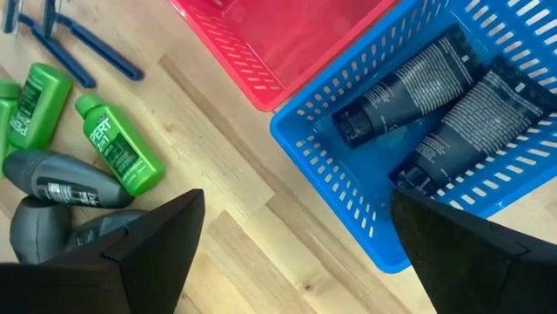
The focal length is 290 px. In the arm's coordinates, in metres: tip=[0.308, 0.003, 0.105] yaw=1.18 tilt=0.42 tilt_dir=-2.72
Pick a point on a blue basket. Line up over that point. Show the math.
Blue basket: pixel (349, 174)
Going straight down, the gripper lands at: (328, 177)
Gap right in the picture ≈ 0.009 m
Gap up in the picture ≈ -0.004 m
Picture right, in the arm's axes = (cos(yaw), sin(yaw)) = (cos(1.18), sin(1.18)) = (0.381, 0.925)
Picture up, in the arm's axes = (-sin(yaw), cos(yaw)) = (-0.925, 0.381)
Move = gap right × picture right + gap up × picture up = 0.009 × (0.381, 0.925) + (-0.004) × (-0.925, 0.381) = (0.007, 0.007) m
Target = tip + move = (0.308, 0.003) + (0.007, 0.007) = (0.315, 0.010) m
Length of the move = √(0.007² + 0.007²) = 0.010 m
Lined up to begin with (within 0.02 m)? 0.010 < 0.02, so yes
